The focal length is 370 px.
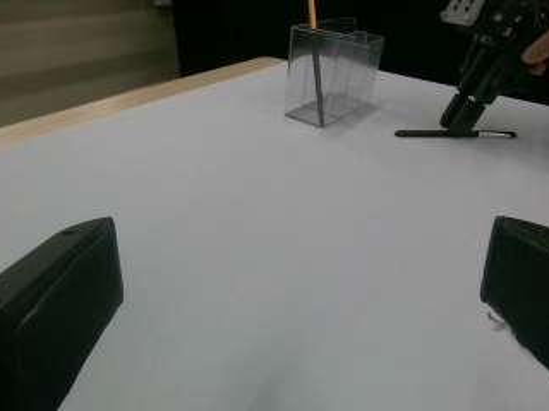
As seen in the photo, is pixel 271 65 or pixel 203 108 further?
pixel 271 65

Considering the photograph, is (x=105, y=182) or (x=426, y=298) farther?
(x=105, y=182)

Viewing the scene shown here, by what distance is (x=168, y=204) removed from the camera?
0.29 metres

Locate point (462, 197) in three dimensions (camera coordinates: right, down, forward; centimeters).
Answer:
(16.4, -0.7, 32.9)

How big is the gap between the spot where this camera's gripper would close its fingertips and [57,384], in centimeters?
7.1

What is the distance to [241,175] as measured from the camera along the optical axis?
333 mm

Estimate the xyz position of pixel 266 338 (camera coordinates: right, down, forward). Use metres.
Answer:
(-0.004, 0.070, 0.196)

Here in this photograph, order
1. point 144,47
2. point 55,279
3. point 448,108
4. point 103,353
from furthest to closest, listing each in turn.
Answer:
point 144,47 > point 448,108 > point 103,353 > point 55,279

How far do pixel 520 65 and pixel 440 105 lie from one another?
0.15 m

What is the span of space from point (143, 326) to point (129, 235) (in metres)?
0.08

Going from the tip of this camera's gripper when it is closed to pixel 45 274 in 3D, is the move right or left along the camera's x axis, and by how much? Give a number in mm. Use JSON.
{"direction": "left", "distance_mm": 47}

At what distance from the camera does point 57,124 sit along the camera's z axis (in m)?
0.44

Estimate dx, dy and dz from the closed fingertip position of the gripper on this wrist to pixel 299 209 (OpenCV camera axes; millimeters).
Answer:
(13, -4, 182)

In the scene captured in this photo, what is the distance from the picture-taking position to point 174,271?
0.23 metres

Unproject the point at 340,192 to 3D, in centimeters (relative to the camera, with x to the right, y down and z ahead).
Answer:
(5.6, -1.1, 32.1)

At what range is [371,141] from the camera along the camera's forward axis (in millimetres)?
413

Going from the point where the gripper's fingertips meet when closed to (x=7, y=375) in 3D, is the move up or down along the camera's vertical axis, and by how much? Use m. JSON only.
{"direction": "down", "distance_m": 0.018}

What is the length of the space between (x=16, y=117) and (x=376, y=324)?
5.218ft

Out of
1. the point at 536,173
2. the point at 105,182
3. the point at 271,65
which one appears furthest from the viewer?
the point at 271,65

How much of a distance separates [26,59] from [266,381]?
61.98 inches

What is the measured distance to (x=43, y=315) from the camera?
6.1 centimetres

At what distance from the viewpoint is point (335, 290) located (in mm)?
228

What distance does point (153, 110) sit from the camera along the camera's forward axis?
17.49 inches

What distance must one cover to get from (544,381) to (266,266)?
158 mm

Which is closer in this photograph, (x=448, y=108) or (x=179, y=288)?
(x=179, y=288)

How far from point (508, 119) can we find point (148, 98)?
1.608ft

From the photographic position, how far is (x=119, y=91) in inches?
65.78
